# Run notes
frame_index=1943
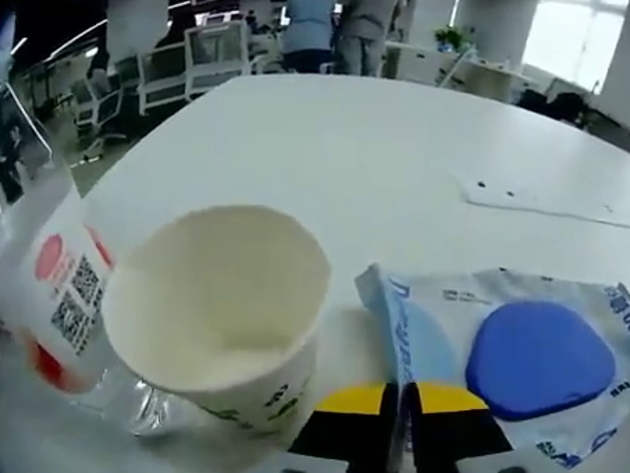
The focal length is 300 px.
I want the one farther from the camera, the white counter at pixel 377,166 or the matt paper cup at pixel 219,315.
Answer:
The white counter
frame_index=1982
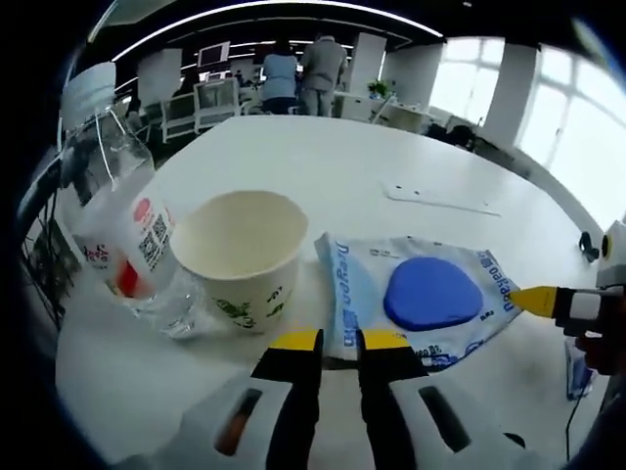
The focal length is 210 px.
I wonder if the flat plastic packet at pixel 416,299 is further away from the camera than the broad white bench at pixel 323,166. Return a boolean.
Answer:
False
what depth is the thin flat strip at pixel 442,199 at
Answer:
Roughly 33.6 cm
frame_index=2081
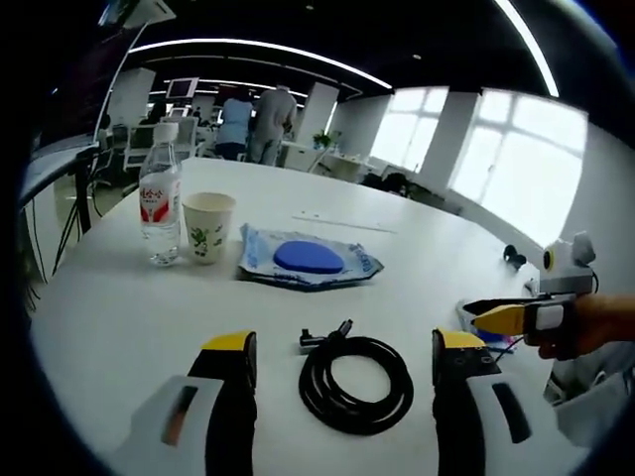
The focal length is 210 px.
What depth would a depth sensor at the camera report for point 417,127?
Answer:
Roughly 321.1 cm
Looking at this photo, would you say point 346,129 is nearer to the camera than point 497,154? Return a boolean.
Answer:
False
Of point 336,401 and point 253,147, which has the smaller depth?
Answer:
Point 336,401
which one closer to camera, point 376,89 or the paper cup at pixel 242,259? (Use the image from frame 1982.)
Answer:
The paper cup at pixel 242,259
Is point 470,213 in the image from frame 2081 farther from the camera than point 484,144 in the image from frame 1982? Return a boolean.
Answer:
True
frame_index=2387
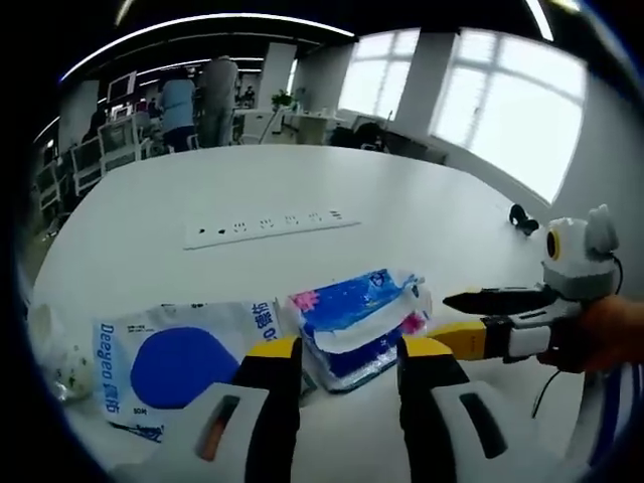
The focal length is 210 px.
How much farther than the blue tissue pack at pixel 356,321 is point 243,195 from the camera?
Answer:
Roughly 20.4 cm
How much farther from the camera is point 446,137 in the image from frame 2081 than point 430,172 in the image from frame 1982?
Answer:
217.6 cm
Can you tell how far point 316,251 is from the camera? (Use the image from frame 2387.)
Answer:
Roughly 29.7 cm
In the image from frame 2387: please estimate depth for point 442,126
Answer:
Roughly 213.7 cm
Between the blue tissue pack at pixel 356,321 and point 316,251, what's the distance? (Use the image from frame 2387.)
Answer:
Roughly 14.5 cm
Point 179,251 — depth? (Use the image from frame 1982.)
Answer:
Roughly 8.1 cm
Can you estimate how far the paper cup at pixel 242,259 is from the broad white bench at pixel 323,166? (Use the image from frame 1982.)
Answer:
Roughly 26.1 cm
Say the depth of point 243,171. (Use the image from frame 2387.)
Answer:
Roughly 47.5 cm
